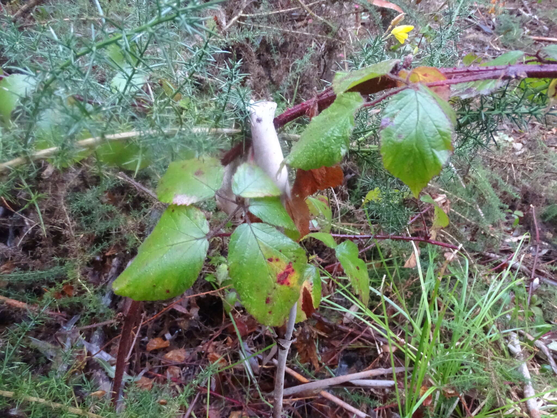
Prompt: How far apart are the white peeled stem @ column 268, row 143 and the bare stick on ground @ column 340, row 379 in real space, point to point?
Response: 39.5 cm

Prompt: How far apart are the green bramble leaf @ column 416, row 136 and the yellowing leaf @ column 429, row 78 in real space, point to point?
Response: 5.0 cm

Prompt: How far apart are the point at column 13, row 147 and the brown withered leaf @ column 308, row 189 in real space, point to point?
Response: 22.0 cm

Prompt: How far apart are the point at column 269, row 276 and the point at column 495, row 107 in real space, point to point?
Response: 21.4 cm

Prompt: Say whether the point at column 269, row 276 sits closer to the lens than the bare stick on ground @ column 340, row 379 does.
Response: yes

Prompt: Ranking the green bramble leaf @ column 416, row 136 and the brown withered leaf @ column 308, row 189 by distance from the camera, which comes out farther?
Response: the brown withered leaf

